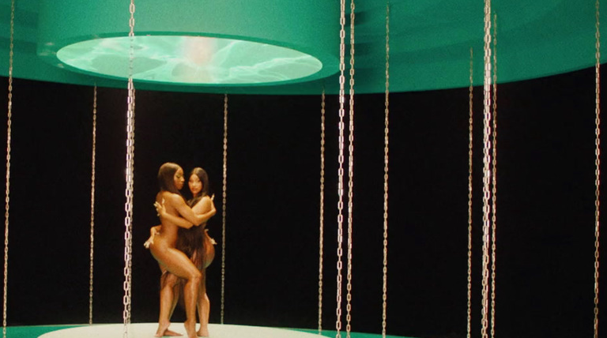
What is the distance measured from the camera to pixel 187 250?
9.10 meters

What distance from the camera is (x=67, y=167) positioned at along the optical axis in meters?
14.2

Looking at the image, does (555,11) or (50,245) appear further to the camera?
(50,245)

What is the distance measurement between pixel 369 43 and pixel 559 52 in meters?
2.13

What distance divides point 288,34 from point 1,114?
7.97 m

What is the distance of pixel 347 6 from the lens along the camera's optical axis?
31.1 feet

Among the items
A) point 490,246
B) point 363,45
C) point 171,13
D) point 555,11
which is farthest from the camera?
point 490,246

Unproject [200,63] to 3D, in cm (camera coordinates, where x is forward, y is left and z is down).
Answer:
(958, 110, -112)

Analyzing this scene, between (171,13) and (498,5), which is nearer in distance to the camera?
(171,13)

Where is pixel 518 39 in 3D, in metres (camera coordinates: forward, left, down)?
(10.37, -2.34, -1.43)

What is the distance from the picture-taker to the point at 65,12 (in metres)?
7.09

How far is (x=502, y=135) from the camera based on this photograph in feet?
45.3

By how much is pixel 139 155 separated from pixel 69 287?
2.44 m

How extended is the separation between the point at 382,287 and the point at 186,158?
12.6 feet

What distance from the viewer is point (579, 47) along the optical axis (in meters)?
9.99

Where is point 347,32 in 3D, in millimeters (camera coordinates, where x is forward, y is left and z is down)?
(9964, -465, -1477)

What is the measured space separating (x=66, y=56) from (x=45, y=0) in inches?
43.8

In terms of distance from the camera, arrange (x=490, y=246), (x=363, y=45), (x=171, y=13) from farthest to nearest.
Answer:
1. (x=490, y=246)
2. (x=363, y=45)
3. (x=171, y=13)

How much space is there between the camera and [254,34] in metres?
6.99

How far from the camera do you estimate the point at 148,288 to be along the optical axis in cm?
1475

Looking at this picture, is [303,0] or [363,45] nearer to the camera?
[303,0]

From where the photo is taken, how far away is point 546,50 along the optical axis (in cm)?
1056

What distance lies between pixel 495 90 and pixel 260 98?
512 centimetres
